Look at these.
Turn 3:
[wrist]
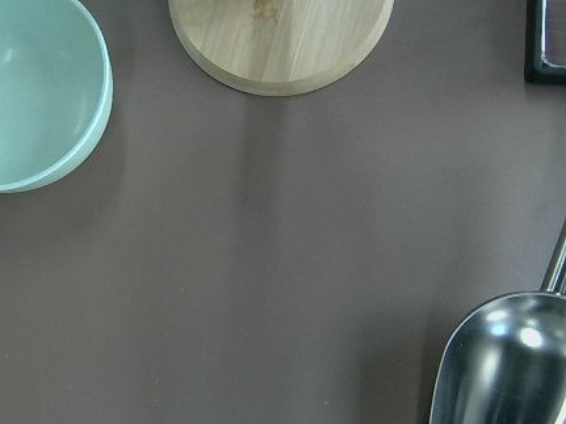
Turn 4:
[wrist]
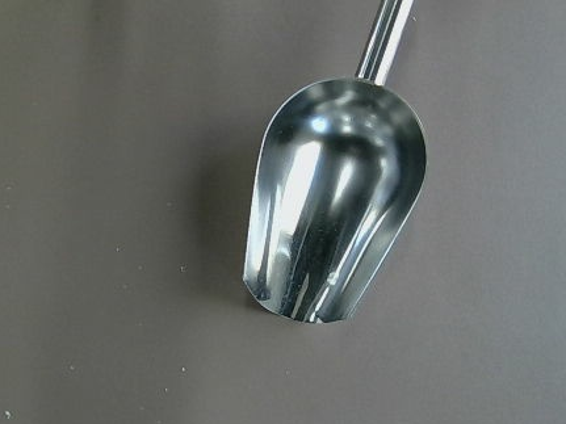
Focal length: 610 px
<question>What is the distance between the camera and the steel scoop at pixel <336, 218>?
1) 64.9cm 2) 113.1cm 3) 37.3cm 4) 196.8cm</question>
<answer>3)</answer>
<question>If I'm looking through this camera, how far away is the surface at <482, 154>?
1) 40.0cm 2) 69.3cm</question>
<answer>1)</answer>
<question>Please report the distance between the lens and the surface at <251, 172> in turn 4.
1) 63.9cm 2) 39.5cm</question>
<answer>2)</answer>
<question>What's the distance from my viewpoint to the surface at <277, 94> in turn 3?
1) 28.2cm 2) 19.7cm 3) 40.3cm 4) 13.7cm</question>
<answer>3)</answer>
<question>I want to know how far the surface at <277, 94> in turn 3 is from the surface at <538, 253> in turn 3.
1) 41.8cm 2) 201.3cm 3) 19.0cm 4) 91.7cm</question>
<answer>3)</answer>
